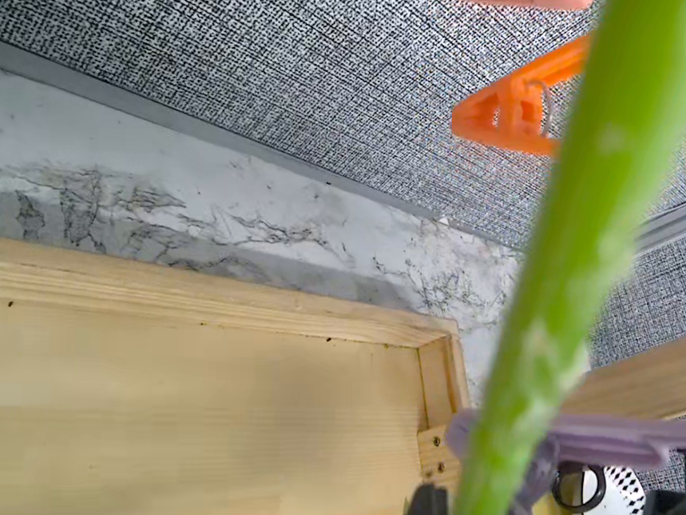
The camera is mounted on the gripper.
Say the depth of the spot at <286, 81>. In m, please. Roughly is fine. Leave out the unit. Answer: 0.50
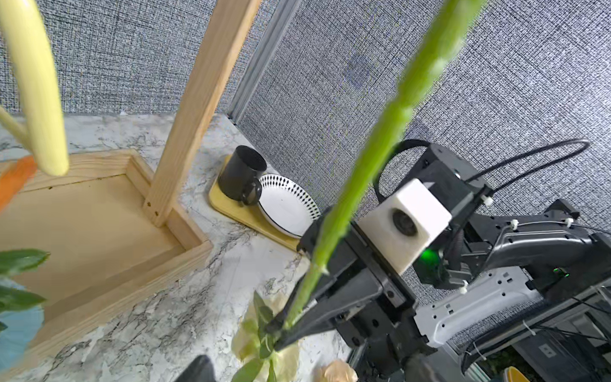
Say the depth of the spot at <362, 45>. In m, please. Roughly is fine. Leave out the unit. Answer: 0.77
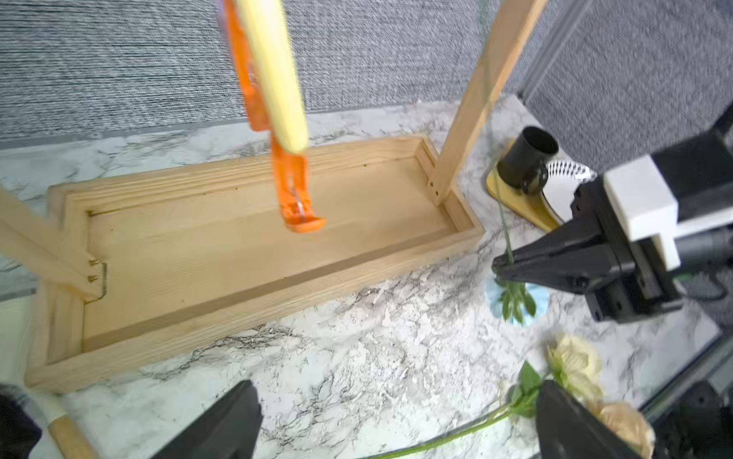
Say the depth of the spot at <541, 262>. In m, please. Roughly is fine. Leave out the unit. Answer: 0.21
